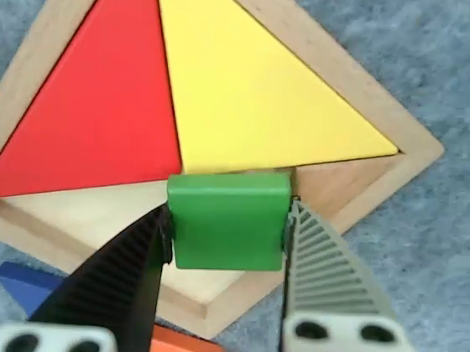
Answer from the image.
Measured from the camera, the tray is 10.9 cm away.
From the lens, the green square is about 12.5 cm away.
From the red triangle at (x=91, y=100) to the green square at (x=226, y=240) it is 6.1 cm.
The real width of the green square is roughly 3.6 cm.
